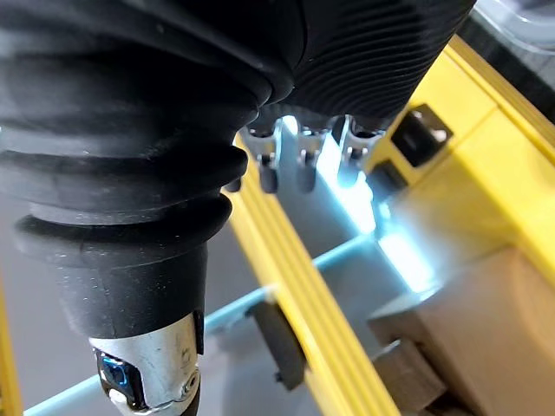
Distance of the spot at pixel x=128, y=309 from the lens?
7.4cm from the camera.
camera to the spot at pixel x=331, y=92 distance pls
Approximately 7.9cm.
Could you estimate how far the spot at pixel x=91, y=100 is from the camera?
Around 4.3cm.
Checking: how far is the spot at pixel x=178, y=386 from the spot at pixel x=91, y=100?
Roughly 9.3cm.
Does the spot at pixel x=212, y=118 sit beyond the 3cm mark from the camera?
Yes
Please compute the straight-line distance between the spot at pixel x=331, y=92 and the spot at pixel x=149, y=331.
9.1cm
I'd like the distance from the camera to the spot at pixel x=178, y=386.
That's 9.2cm.
